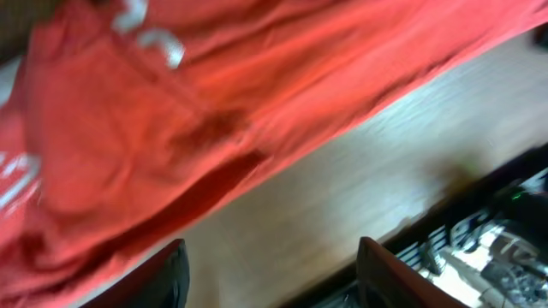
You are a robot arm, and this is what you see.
Quick sanity check: the surface at (200, 277) more than 500 mm out from the camera? Nope.
The surface at (288, 138) and the surface at (183, 174): distance? About 93 mm.
please estimate depth for the surface at (232, 147) About 221 mm.
Checking: how far is the surface at (212, 113) from the surface at (232, 147)? About 34 mm.
how far past the surface at (183, 174) is the surface at (288, 138), depth-wise About 37 mm.
Along the viewing direction, how far away is the surface at (401, 281)? About 64 mm.
Could you estimate how far the surface at (181, 103) is from the camera? About 188 mm.
